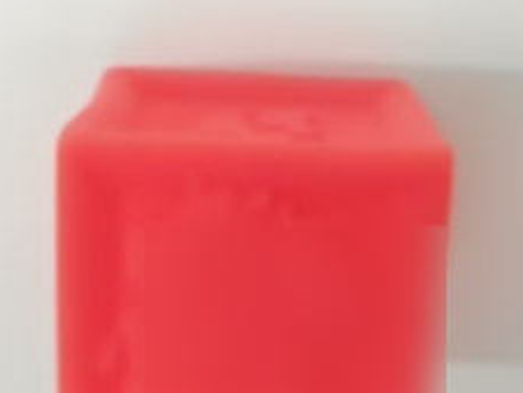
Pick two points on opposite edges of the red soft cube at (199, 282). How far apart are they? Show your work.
True size ≈ 5.3 cm
Endpoints: (59, 280), (442, 286)
Size in pixels = √((442 − 59)² + (286 − 280)²) = 383 px
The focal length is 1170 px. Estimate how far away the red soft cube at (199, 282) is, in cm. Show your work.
Distance from the camera = focal length × true size ÷ size in pixels = 1170 × 5.3 ÷ 383 = 16.2 cm
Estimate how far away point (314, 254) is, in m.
0.16
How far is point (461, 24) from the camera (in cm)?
20.2
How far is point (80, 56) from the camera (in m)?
0.20
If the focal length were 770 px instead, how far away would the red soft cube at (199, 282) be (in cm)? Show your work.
Distance from the camera = focal length × true size ÷ size in pixels = 770 × 5.3 ÷ 383 = 10.7 cm
